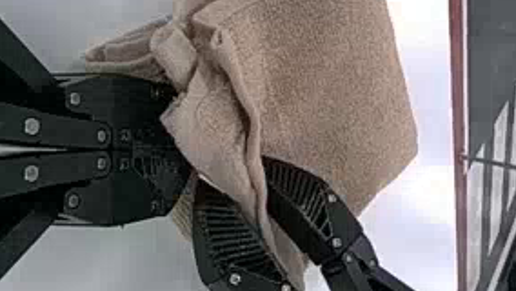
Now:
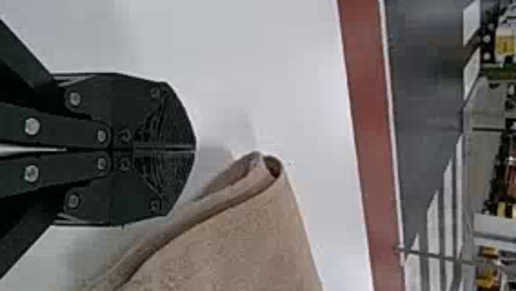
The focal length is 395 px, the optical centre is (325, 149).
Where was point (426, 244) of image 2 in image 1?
[490, 155]
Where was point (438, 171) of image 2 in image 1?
[511, 81]
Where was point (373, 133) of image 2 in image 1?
hidden
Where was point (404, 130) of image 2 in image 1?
[477, 30]
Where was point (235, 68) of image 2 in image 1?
out of view
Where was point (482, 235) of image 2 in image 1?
out of view
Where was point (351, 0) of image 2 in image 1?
out of view
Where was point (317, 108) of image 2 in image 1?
out of view
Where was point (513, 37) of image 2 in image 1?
out of view
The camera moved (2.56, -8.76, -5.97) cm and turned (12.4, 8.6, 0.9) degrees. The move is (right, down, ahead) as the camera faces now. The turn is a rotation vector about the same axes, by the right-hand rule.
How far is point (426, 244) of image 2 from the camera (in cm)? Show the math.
In image 1: (490, 155)
Lens distortion: small
Without the rotation = (490, 155) rotated by (-12.4, -8.6, -0.9) degrees = (428, 238)
Parallax in y = 238 - 244 = -6 px, too small to triangulate
Depth: about 472.5 cm
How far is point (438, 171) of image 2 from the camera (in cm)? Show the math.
In image 1: (511, 81)
Lens distortion: small
Without the rotation = (511, 81) rotated by (-12.4, -8.6, -0.9) degrees = (440, 166)
Parallax in y = 166 - 171 = -5 px, too small to triangulate
Depth: about 514.0 cm
